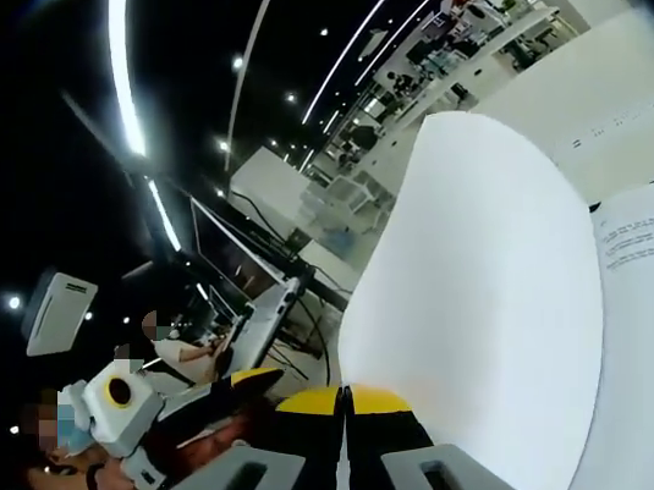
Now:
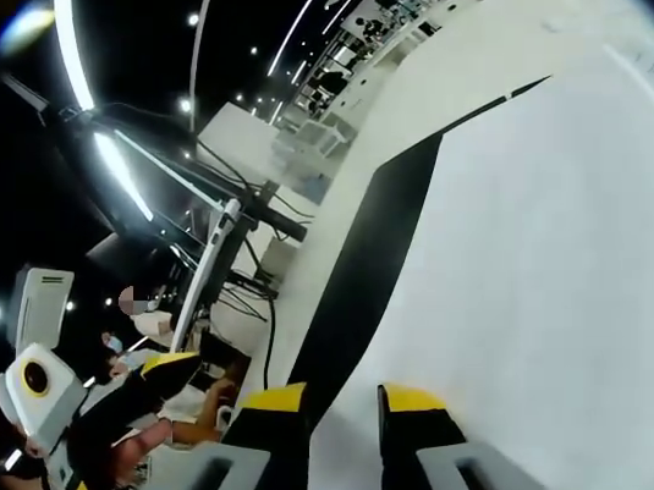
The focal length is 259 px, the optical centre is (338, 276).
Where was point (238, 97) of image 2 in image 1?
[273, 142]
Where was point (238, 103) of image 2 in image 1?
[272, 148]
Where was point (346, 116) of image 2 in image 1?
[376, 176]
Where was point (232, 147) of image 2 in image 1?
[264, 192]
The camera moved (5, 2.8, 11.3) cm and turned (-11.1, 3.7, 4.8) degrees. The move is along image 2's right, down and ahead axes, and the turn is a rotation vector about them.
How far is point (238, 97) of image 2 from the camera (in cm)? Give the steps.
Match in image 1: (273, 142)
Lens distortion: too large to triangulate
Depth by eye ≈ 361.3 cm
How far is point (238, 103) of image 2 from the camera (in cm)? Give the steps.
Match in image 1: (272, 148)
Lens distortion: too large to triangulate
Depth by eye ≈ 367.7 cm
